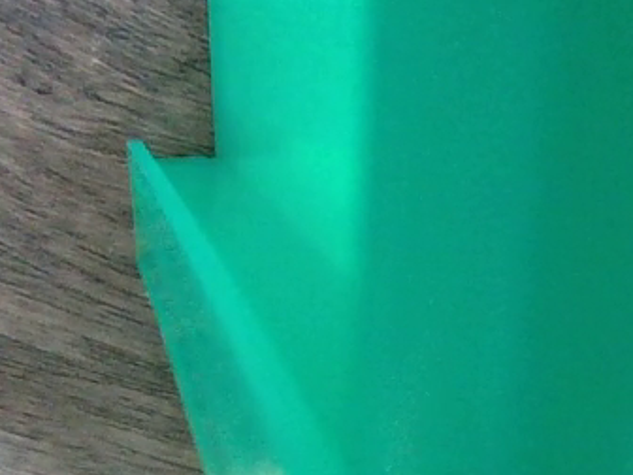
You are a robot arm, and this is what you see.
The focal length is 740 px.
Depth reading at the spot at pixel (159, 16)?
8.2 centimeters
Depth reading at the spot at pixel (132, 323)?
9.0 centimeters
Depth reading at the spot at pixel (49, 445)?
9.1 centimeters
Depth reading at the spot at pixel (10, 398)?
8.7 centimeters
Depth reading at the spot at pixel (91, 264)?
8.6 centimeters
Depth reading at the spot at pixel (174, 393)?
9.4 centimeters
Between the spot at pixel (64, 155) and the spot at pixel (91, 264), what's the distance?
1.3 centimeters
